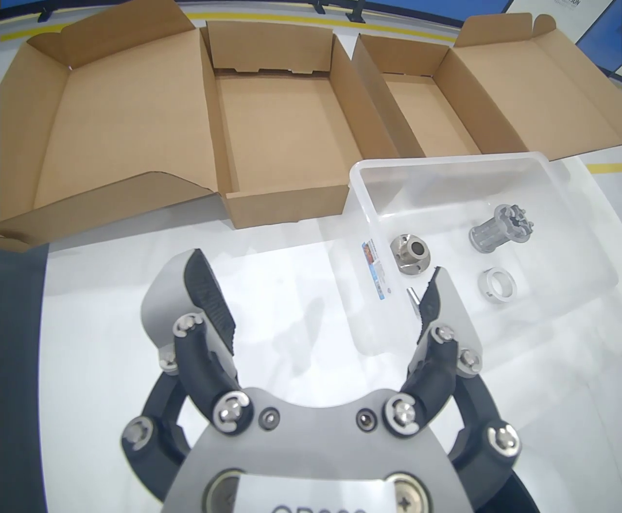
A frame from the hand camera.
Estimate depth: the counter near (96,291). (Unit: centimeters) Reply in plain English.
The counter near (96,291) has a depth from the camera of 24 cm.

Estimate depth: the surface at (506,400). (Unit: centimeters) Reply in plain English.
The surface at (506,400) has a depth from the camera of 26 cm.

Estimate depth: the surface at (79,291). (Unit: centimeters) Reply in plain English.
The surface at (79,291) has a depth from the camera of 24 cm.

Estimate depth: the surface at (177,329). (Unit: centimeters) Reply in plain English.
The surface at (177,329) has a depth from the camera of 8 cm.

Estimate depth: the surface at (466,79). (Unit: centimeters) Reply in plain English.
The surface at (466,79) has a depth from the camera of 41 cm.

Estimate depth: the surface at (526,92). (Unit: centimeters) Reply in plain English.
The surface at (526,92) has a depth from the camera of 39 cm.

